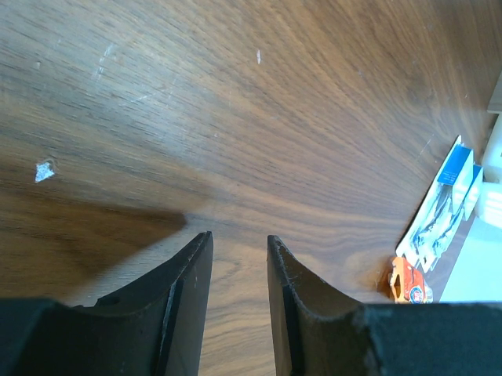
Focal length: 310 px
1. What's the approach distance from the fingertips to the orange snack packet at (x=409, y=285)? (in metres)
0.085m.
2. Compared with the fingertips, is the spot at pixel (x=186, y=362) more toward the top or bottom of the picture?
Bottom.
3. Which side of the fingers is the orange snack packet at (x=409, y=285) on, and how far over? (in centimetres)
20.4cm right.
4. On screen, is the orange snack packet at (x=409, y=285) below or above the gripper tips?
Below.
